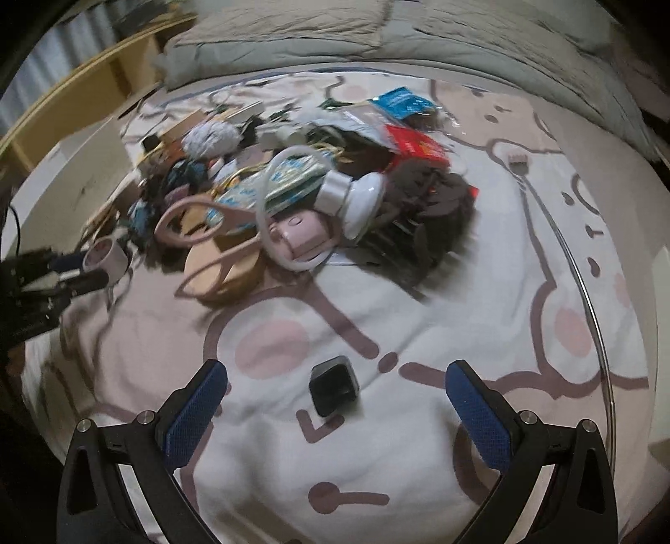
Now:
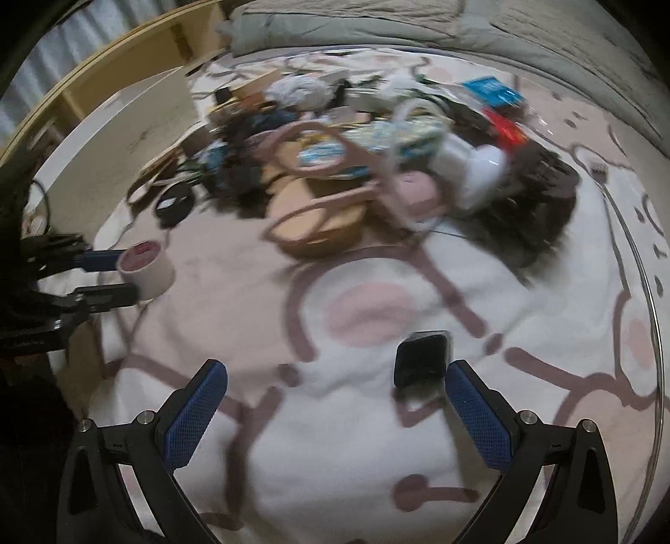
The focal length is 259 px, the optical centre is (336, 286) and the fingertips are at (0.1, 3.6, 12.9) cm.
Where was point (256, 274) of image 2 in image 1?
[181, 323]
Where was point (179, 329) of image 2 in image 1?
[128, 376]
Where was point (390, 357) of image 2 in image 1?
[291, 385]
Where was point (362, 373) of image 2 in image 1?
[269, 400]
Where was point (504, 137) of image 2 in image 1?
[406, 152]
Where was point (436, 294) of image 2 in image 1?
[327, 325]
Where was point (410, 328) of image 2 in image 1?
[306, 357]
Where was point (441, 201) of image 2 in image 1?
[329, 235]
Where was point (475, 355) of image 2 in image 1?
[372, 374]
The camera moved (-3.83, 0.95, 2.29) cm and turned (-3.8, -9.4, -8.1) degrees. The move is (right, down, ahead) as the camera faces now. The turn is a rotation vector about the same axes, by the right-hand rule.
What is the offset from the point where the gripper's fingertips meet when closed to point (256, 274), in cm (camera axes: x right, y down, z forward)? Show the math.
Same point in image 1: (181, 323)
Lens distortion: too large to triangulate
Estimated depth ≈ 17.4 cm
Right of the camera ≈ -5.6 cm
Down from the camera ≈ -0.9 cm
Offset = (right, down, depth) - fingertips = (-5.6, -0.9, 17.4) - (0.1, 3.6, 12.9) = (-5.7, -4.5, 4.5) cm
Would closing now pinch that exact spot? no
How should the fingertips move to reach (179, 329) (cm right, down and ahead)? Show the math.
Same point in image 1: (128, 376)
Lens distortion: too large to triangulate
Estimated depth ≈ 16.2 cm
Right of the camera ≈ -11.5 cm
Down from the camera ≈ 3.1 cm
Offset = (right, down, depth) - fingertips = (-11.5, 3.1, 16.2) - (0.1, 3.6, 12.9) = (-11.6, -0.5, 3.3) cm
Would closing now pinch that exact spot? no
